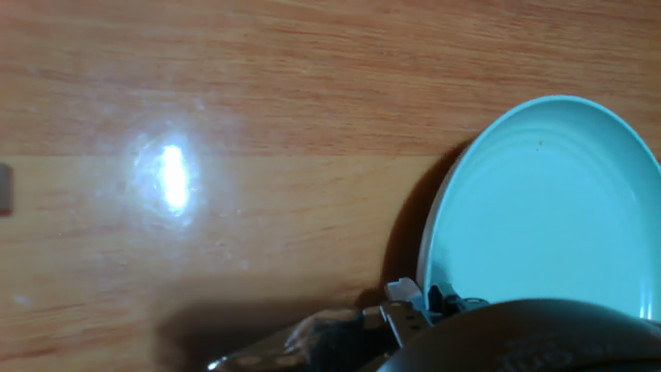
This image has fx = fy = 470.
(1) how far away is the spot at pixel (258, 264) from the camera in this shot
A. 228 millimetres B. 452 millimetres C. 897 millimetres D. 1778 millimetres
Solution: A.
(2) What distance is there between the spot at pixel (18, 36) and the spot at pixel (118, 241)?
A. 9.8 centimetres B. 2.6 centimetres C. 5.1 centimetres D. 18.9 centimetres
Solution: A.
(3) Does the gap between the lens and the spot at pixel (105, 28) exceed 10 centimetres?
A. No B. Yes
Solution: B.
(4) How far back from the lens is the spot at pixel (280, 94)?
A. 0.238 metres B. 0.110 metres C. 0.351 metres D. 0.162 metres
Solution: A.
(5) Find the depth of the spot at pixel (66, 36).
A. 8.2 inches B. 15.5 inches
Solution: A.
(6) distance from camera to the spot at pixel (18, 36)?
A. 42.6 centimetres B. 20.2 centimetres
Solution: B.
